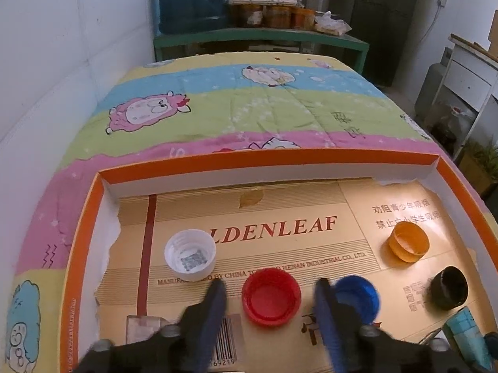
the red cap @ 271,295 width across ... 0.03 meters.
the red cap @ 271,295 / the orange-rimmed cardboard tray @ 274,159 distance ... 0.10 meters.
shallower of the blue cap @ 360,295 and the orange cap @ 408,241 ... The blue cap.
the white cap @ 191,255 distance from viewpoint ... 0.13 meters.
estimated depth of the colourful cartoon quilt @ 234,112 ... 0.26 meters.
